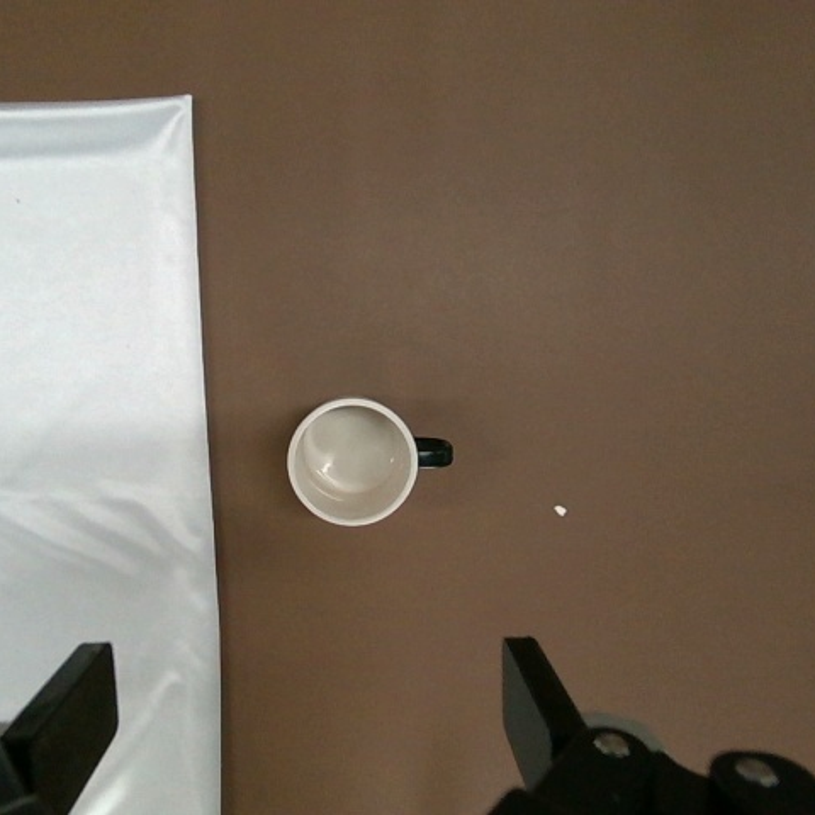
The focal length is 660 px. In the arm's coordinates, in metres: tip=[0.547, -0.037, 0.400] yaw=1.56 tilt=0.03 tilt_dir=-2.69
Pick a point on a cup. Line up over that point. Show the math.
Cup: pixel (355, 459)
Spot straight below the gripper: (343, 439)
Gap right in the image ≈ 0.011 m
Gap up in the image ≈ -0.017 m
Image right, in the arm's axes = (cos(yaw), sin(yaw)) = (cos(1.56), sin(1.56)) = (0.011, 1.000)
Image up, in the arm's axes = (-sin(yaw), cos(yaw)) = (-1.000, 0.011)
Move = gap right × image right + gap up × image up = 0.011 × (0.011, 1.000) + (-0.017) × (-1.000, 0.011) = (0.017, 0.011) m
New position = tip + move = (0.547, -0.037) + (0.017, 0.011) = (0.564, -0.026) m
Distance to move = √(0.017² + 0.011²) = 0.02025 m
Already lined up (within 0.02 m)? 0.02025 ≥ 0.02, so no
